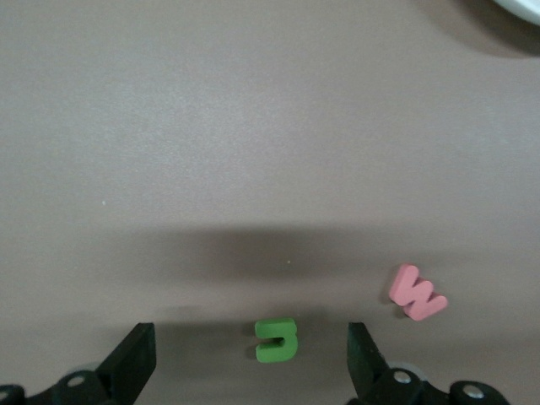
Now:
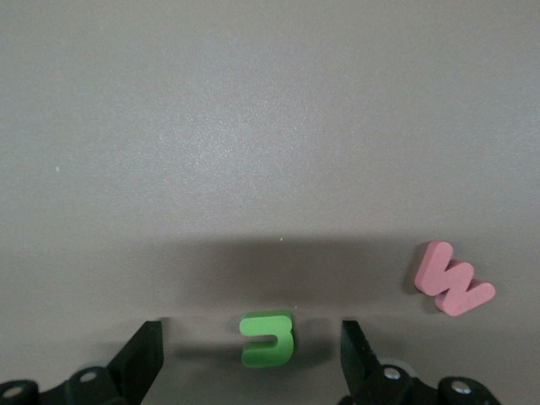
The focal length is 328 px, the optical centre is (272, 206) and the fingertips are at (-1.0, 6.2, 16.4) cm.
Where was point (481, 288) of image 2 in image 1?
[437, 300]
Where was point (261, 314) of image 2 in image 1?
[272, 321]
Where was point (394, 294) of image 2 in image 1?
[373, 304]
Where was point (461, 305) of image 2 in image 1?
[423, 312]
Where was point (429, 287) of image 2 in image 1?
[400, 299]
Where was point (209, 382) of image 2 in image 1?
[214, 374]
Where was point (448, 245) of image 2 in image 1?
[415, 267]
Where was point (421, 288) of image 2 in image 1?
[394, 299]
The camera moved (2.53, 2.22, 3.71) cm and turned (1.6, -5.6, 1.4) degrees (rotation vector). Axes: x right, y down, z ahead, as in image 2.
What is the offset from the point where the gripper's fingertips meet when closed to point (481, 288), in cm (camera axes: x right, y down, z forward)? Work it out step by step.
Same point in image 1: (437, 300)
Lens distortion: small
Without the rotation = (437, 300) rotated by (-1.6, 5.6, -1.4) degrees = (484, 311)
Parallax in y = 311 - 288 = 23 px
Pixels from centre = 311 - 206 = 105 px
Depth = (focal length * move down - pixels from centre * move ahead) / parallax = (328 * 2.22 - 105 * 3.71) / 23 = (728.16 - 389.55) / 23 = 338.61 / 23 = 14.7 cm
Right of the camera: about 9.5 cm
Down from the camera: about 3.8 cm
Offset = (right, down, depth) - fingertips = (9.5, 3.8, 14.7) - (-1.0, 6.2, 16.4) = (10.5, -2.4, -1.7) cm
Between the fingers? no
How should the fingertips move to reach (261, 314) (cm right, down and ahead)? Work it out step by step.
Same point in image 1: (272, 321)
Lens distortion: small
Without the rotation = (272, 321) rotated by (-1.6, 5.6, -1.4) degrees = (307, 332)
Parallax in x = 307 - 261 = 46 px
Pixels from centre = 307 - 272 = 35 px
Depth = (focal length * move right - pixels from centre * move ahead) / parallax = (328 * 2.53 - 35 * 3.71) / 46 = (829.84 - 129.85) / 46 = 699.99 / 46 = 15.2 cm
Right of the camera = (x - centre x) * depth / focal length = (261 - 272) * 15.2 / 328 = -0.5 cm
Down from the camera = (y - centre y) * depth / focal length = (314 - 206) * 15.2 / 328 = 5.0 cm
Offset = (right, down, depth) - fingertips = (-0.5, 5.0, 15.2) - (-1.0, 6.2, 16.4) = (0.5, -1.2, -1.2) cm
Between the fingers? maybe
